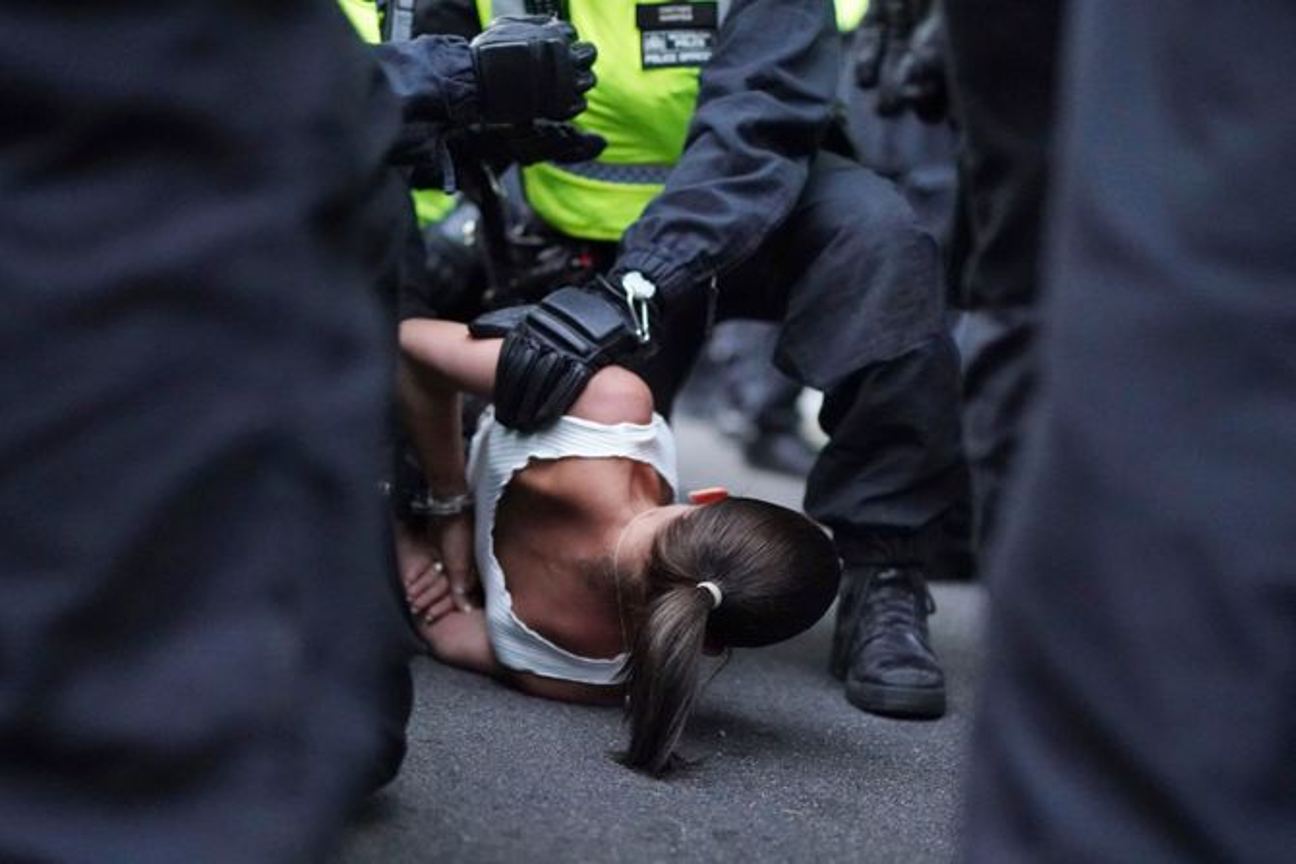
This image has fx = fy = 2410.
The z-distance from the camera to the white tank top is 3.01 m.
The estimated depth of the person lying on ground from the camera is 2.92 m.
The distance from the camera to the black boot @ (888, 642) comes out to 3.08 m.
Seen from the camera, the point at (879, 403) lies further off than the point at (173, 105) by about 1.21 m.
The distance from the white tank top @ (488, 493) to the person lying on ground @ (590, 547) is 0.17 m.
Looking through the camera, the black leather glove @ (565, 345) is about 2.89 m away.
Of the point at (213, 120) and the point at (917, 689), the one in front from the camera's view is the point at (213, 120).
